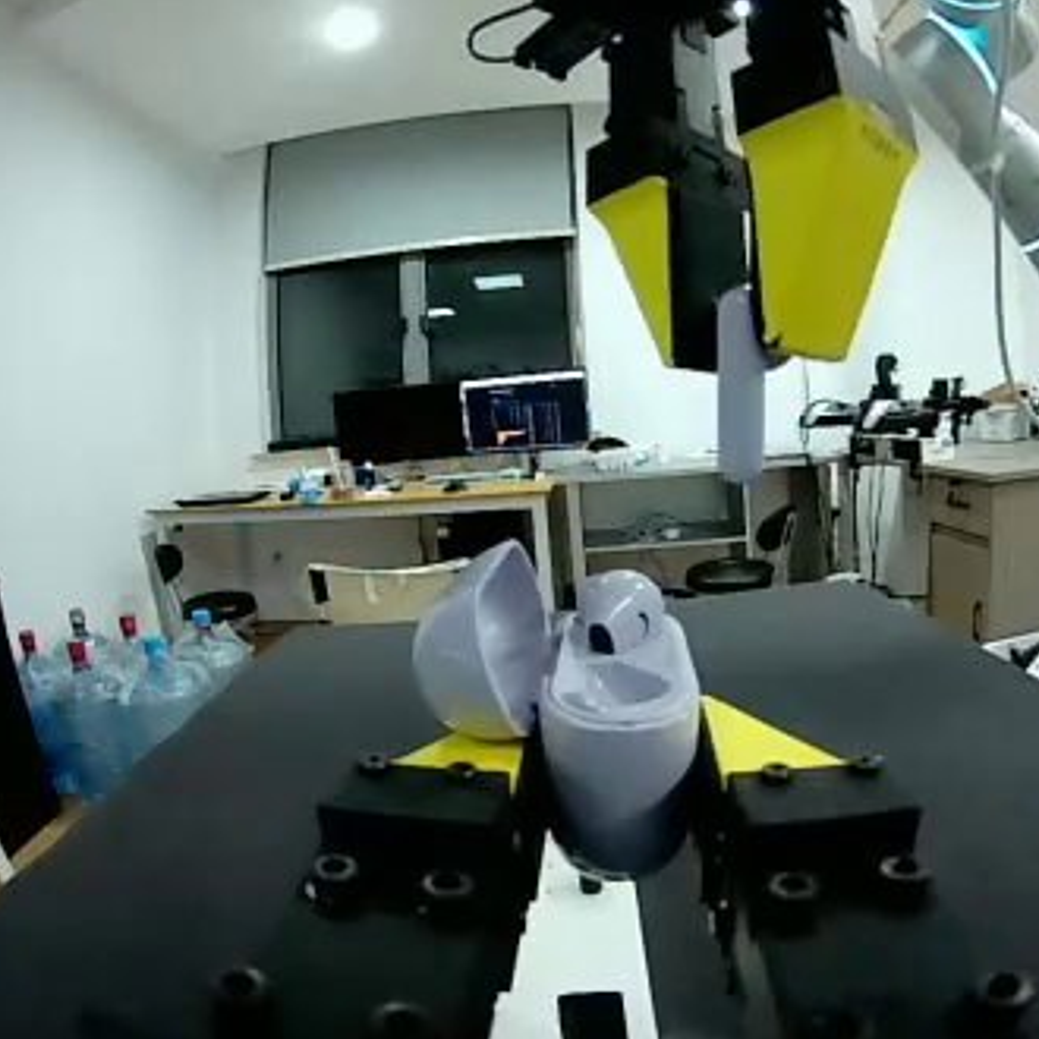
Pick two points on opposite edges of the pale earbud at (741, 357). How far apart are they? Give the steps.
Real span ≈ 3.0 cm
Opposite edges: (741, 288), (741, 483)
Apparent span = 483 - 288 = 195 px
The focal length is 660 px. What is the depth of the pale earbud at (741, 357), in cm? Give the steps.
Distance = focal length * real span / apparent span = 660 * 3.0 / 195 = 10.2 cm
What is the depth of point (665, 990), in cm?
19.7
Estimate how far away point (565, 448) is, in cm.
269.5
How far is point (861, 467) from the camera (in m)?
2.300
